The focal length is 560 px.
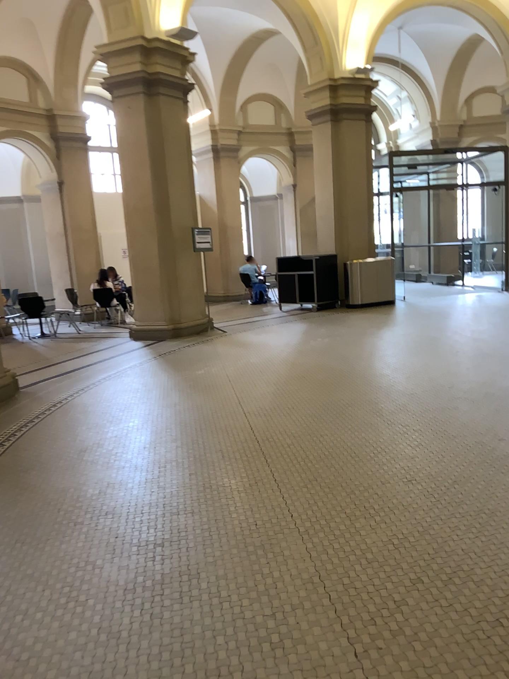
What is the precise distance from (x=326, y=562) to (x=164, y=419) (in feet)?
8.29

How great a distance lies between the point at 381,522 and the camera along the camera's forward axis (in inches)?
110

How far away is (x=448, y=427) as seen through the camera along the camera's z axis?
4133 millimetres

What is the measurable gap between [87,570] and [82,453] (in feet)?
5.32

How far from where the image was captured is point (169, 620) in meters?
2.18

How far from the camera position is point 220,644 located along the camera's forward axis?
203 cm

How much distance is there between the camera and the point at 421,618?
82.4 inches

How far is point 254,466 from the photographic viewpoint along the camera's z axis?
3633 mm

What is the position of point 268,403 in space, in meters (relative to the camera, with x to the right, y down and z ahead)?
(0.11, 0.58, 4.98)

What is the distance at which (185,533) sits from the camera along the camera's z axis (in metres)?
2.84

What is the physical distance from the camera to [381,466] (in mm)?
3484

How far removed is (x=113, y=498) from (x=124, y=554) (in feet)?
2.19

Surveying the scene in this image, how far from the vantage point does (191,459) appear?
12.6 feet

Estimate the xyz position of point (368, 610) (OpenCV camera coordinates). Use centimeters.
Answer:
(43, 104, 215)

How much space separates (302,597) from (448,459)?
1.66m

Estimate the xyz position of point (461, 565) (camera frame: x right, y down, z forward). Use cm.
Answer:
(88, 97, 240)
